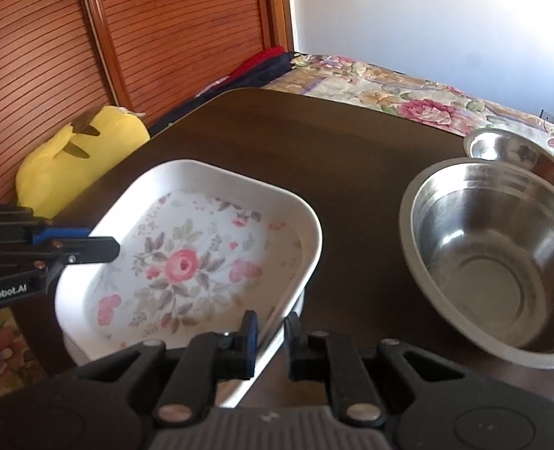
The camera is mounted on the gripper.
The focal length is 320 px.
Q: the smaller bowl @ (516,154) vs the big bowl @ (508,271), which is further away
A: The smaller bowl.
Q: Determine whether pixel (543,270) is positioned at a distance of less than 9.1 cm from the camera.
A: No.
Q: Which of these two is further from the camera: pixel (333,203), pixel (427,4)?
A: Pixel (427,4).
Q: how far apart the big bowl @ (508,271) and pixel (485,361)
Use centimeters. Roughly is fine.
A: 8 cm.
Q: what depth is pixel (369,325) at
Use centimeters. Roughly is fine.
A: 20 cm.
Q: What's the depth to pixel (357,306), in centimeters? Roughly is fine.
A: 21 cm.
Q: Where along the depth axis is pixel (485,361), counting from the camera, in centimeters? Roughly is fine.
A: 17 cm.
